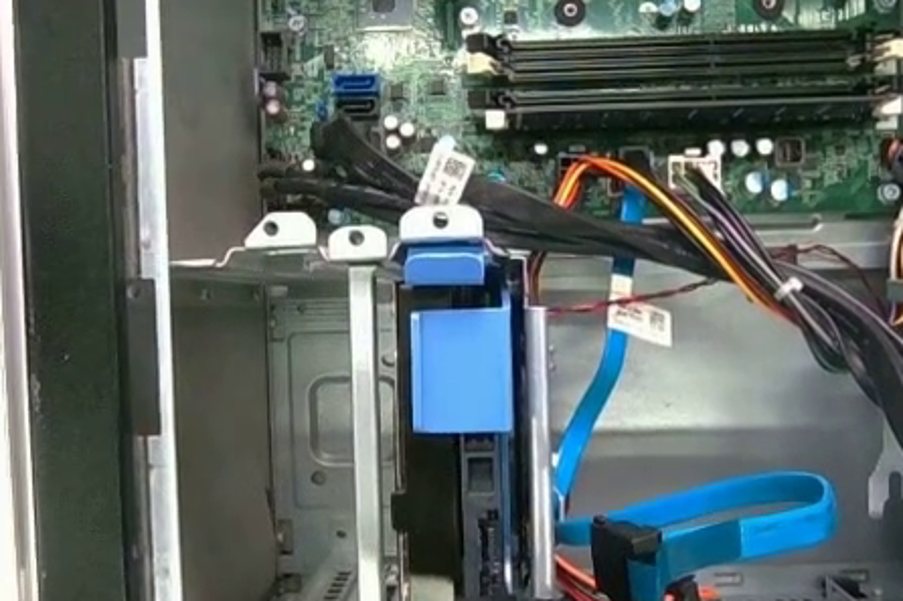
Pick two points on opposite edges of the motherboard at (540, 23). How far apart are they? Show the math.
Actual size ≈ 24.5 cm
Opposite edges: (262, 23), (901, 23)
Size in the image = 901 - 262 = 639 px
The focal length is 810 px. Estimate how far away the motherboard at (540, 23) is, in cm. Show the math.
Distance from the camera = focal length * actual size / size in the image = 810 * 24.5 / 639 = 31.1 cm
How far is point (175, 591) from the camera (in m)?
0.165
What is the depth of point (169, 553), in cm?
16.5
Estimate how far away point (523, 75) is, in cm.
30.0
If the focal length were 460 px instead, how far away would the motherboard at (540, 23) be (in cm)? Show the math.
Distance from the camera = focal length * actual size / size in the image = 460 * 24.5 / 639 = 17.6 cm
